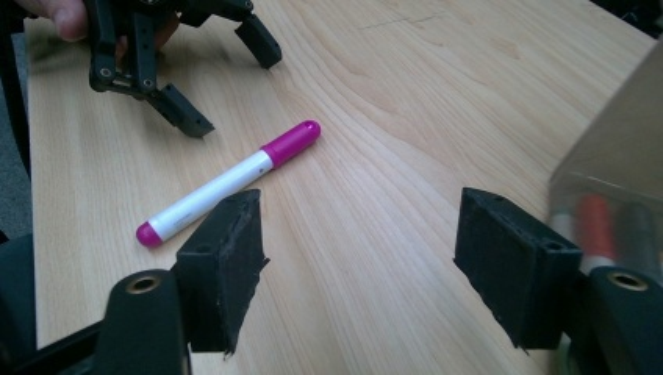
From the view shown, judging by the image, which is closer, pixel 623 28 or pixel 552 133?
pixel 552 133

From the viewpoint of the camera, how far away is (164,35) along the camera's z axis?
0.26 m

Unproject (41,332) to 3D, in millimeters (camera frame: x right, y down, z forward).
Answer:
(-143, 71, 166)

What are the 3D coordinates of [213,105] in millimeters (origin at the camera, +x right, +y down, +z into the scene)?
(-92, -64, 265)

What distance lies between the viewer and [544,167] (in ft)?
0.84

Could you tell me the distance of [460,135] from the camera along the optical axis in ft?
0.88

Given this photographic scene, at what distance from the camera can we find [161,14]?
23.6 centimetres

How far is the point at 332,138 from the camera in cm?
25.5

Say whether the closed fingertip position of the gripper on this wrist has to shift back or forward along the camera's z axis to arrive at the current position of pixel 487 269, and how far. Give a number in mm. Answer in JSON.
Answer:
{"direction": "back", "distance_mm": 26}

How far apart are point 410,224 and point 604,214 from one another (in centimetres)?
11.0

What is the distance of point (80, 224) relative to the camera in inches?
7.86

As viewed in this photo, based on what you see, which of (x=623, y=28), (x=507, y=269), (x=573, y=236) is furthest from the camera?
(x=623, y=28)

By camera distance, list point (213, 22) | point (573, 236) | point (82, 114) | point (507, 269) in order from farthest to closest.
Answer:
point (213, 22) > point (82, 114) > point (573, 236) > point (507, 269)

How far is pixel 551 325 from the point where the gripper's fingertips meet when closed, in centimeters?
6.0

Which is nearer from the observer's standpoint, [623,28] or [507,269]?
[507,269]

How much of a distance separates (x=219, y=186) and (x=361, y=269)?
99 mm

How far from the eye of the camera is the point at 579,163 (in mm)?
218

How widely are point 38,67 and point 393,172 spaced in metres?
0.30

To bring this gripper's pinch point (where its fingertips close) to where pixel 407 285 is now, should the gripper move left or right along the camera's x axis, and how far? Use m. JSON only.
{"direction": "right", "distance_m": 0.035}

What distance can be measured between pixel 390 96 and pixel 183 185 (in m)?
0.18

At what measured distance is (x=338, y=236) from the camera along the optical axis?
0.687ft

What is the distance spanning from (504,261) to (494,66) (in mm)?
304

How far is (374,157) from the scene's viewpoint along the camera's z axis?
24.8 centimetres

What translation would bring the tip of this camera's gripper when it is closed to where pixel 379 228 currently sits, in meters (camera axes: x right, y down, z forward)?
(0.022, 0.020, 0.103)

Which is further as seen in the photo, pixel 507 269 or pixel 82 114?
pixel 82 114

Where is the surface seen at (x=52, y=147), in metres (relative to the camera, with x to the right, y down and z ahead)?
(-0.189, -0.027, 0.229)

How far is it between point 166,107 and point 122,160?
0.160 ft
